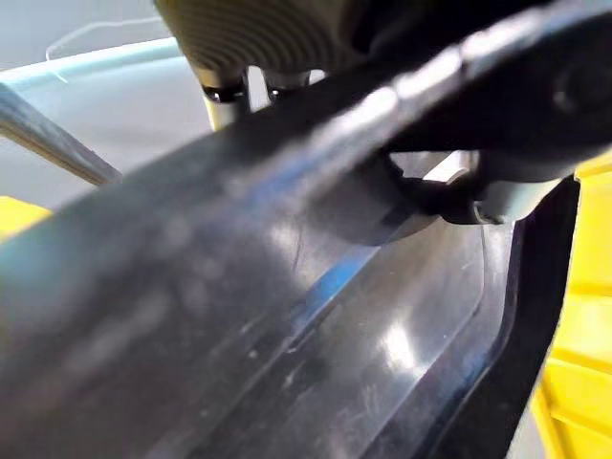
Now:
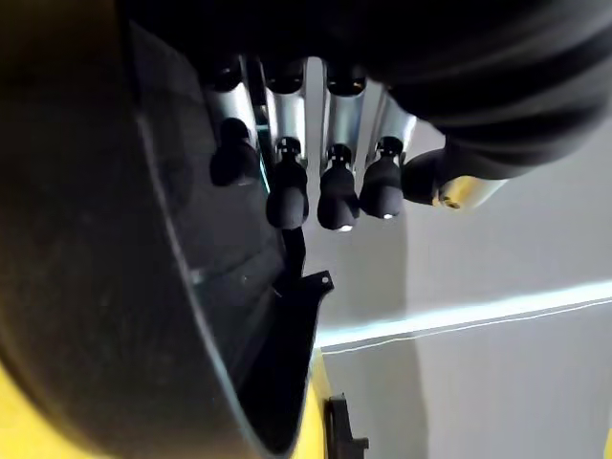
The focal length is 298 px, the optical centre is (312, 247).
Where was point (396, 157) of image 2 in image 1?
moved
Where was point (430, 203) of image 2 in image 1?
on the gripper
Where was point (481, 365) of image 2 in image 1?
out of view
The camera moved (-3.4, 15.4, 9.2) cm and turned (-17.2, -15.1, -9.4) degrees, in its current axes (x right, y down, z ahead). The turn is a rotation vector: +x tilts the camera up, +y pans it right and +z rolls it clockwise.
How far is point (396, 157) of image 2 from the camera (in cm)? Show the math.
In image 1: it moved, so can't triangulate
Depth ≈ 11.0 cm
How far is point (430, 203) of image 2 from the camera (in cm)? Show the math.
In image 1: it moves with the camera, so can't triangulate
Depth ≈ 11.4 cm
